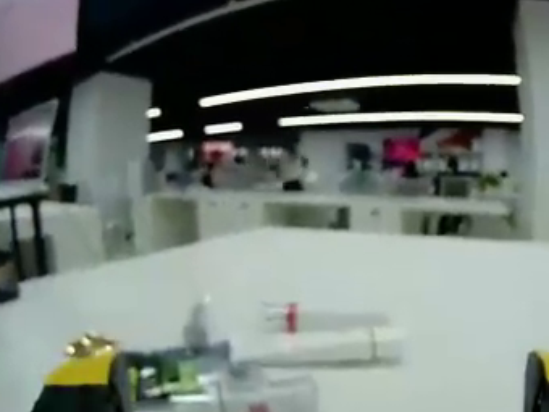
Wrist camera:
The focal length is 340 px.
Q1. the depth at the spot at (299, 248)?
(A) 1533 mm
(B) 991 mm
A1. (B)

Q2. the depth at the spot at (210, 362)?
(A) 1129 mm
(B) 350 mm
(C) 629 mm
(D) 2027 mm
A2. (B)

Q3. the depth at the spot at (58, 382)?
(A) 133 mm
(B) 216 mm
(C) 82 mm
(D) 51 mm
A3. (C)

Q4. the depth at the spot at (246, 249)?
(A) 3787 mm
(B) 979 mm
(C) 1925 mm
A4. (B)

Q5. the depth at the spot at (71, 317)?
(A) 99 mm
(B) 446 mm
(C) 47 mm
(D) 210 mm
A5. (B)

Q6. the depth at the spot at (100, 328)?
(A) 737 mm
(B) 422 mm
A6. (B)

